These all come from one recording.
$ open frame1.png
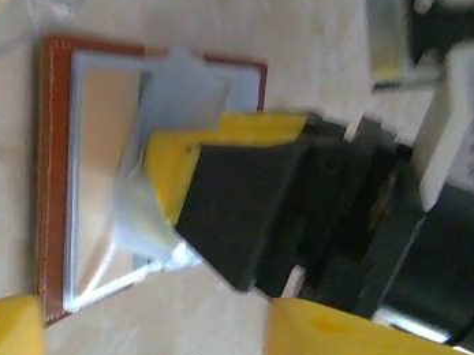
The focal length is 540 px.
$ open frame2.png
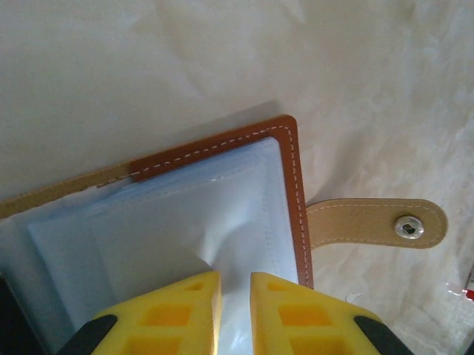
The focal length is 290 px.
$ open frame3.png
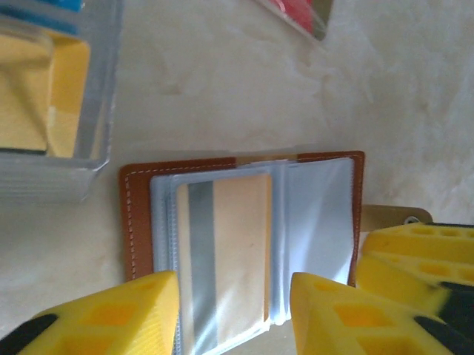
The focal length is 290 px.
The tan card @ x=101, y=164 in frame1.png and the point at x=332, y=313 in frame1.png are 13.6 centimetres apart.
